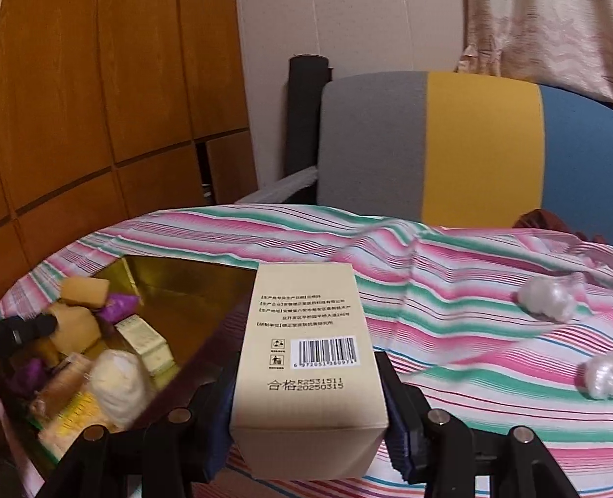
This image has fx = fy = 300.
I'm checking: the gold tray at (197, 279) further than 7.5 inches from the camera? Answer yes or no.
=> yes
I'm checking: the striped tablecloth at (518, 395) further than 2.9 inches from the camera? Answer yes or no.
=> yes
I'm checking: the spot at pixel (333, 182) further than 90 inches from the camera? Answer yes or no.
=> no
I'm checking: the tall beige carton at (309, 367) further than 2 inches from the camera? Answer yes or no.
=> yes
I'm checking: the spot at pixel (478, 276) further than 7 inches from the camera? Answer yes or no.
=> yes
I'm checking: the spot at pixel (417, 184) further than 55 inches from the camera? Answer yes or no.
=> no
